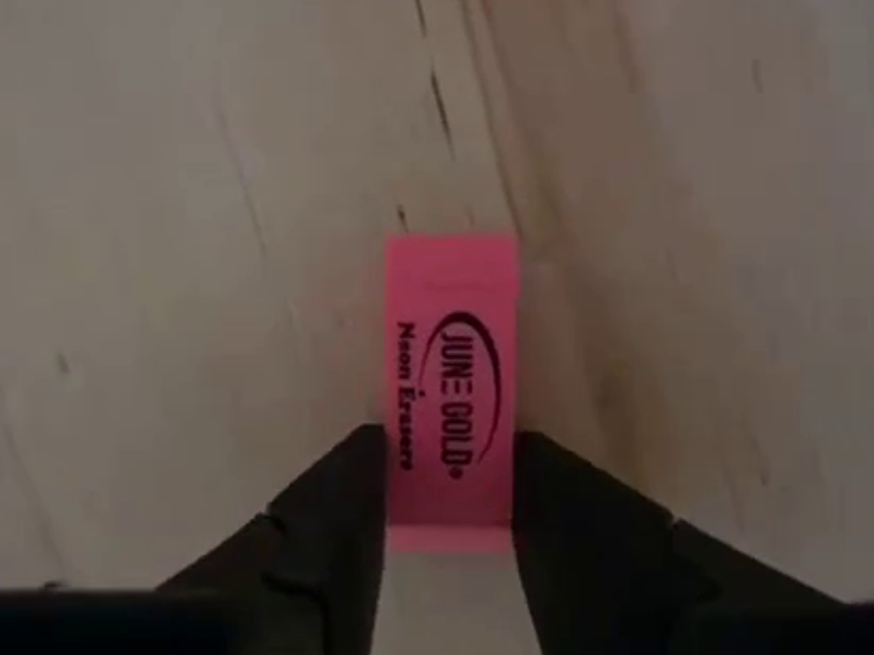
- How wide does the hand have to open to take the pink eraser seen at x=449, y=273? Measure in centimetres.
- 1.8 cm
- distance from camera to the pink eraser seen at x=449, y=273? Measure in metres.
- 0.094 m
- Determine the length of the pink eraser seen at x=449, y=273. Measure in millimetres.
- 44 mm
